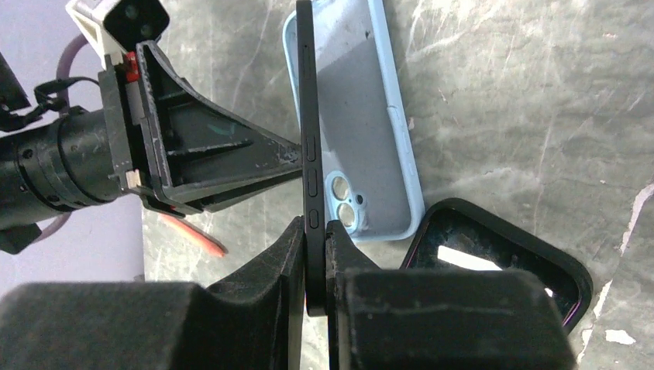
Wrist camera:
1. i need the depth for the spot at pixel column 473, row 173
I'd say 0.164 metres.
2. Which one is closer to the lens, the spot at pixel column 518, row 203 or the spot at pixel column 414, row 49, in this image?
That would be the spot at pixel column 518, row 203.
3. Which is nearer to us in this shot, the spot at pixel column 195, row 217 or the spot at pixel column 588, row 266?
It looks like the spot at pixel column 588, row 266 is nearer.
